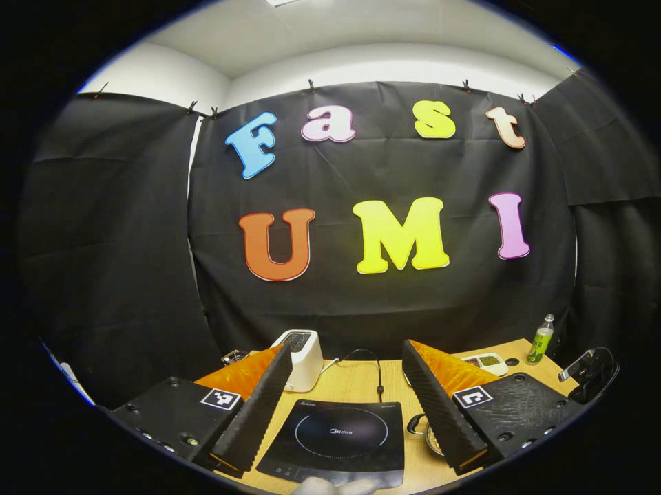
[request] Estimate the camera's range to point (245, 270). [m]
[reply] 0.810
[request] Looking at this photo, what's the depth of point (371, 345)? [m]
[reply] 0.740
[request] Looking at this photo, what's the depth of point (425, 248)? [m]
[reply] 0.727
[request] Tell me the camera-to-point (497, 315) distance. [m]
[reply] 0.644
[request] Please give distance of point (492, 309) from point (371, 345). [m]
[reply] 0.505
